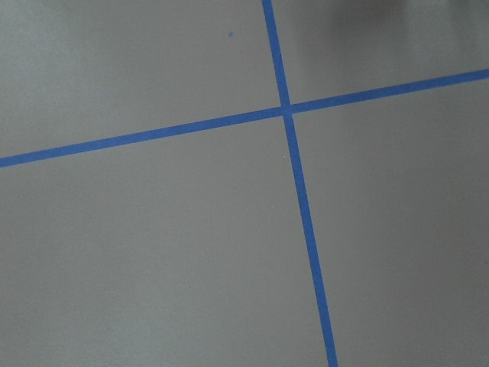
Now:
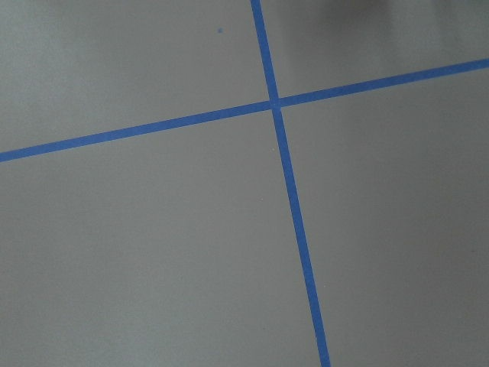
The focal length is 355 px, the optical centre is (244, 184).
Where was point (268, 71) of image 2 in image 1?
[280, 76]
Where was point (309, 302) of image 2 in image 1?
[319, 312]
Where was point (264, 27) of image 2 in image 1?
[276, 31]
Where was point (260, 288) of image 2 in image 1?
[270, 298]
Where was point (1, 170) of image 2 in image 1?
[6, 174]
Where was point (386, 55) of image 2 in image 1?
[401, 61]
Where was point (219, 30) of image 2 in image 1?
[230, 34]
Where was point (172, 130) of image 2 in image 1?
[181, 136]
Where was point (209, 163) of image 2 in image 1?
[219, 170]
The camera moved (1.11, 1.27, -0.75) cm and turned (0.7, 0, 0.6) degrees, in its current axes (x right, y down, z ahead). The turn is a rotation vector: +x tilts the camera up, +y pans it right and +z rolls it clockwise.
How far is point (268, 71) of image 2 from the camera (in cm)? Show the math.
Same point in image 1: (280, 76)
Lens distortion: small
Without the rotation = (280, 76) rotated by (-0.7, 0, -0.6) degrees = (279, 80)
Shift in x = 279 − 268 = 11 px
Pixels from centre = 279 − 244 = 35 px
Depth = (focal length × move right − pixels from centre × move ahead) ÷ shift = (355 × 1.11 − 35 × (-0.75)) ÷ 11 = (394.05 − (-26.25)) ÷ 11 = 420.3 ÷ 11 = 38.2 cm
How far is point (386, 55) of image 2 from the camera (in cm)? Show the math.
Same point in image 1: (401, 61)
Lens distortion: small
Without the rotation = (401, 61) rotated by (-0.7, 0, -0.6) degrees = (399, 64)
Shift in x = 399 − 386 = 13 px
Pixels from centre = 399 − 244 = 155 px
Depth = (focal length × move right − pixels from centre × move ahead) ÷ shift = (355 × 1.11 − 155 × (-0.75)) ÷ 13 = (394.05 − (-116.25)) ÷ 13 = 510.3 ÷ 13 = 39.3 cm
